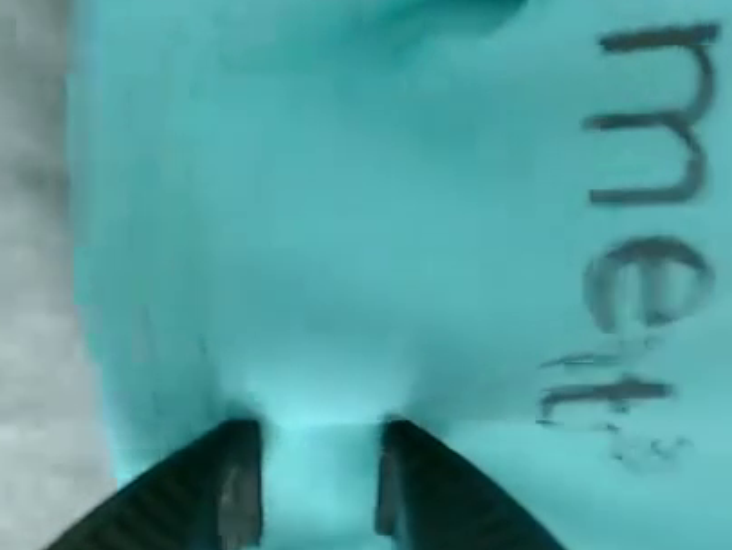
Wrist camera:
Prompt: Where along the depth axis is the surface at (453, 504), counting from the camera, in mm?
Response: 108 mm.

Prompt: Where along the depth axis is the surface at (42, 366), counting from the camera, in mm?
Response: 114 mm.

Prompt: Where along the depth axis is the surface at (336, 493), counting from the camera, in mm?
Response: 131 mm.

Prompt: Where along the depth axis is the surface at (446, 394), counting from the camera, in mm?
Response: 126 mm.

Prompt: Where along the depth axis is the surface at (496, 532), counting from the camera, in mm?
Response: 102 mm.

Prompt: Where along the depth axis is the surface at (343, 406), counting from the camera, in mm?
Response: 126 mm.

